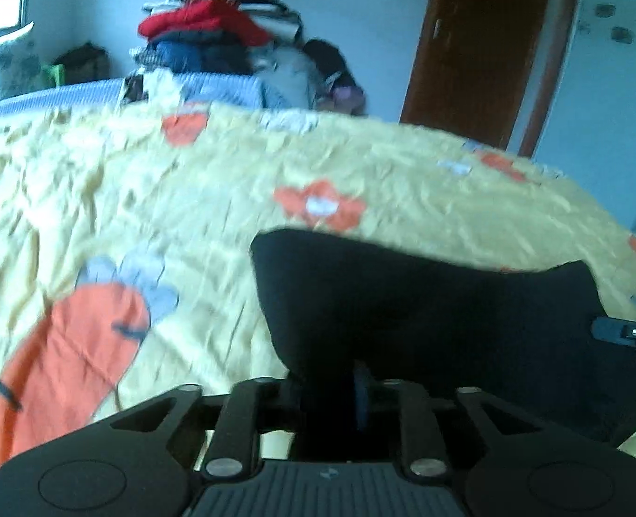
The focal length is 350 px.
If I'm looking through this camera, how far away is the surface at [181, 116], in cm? 54.9 centimeters
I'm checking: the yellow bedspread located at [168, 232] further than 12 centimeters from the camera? yes
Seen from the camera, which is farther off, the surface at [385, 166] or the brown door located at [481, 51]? the brown door located at [481, 51]
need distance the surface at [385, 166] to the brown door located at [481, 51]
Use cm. 220.3 centimeters
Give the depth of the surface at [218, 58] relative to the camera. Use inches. 57.1 inches
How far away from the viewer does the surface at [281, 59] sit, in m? 1.725 meters
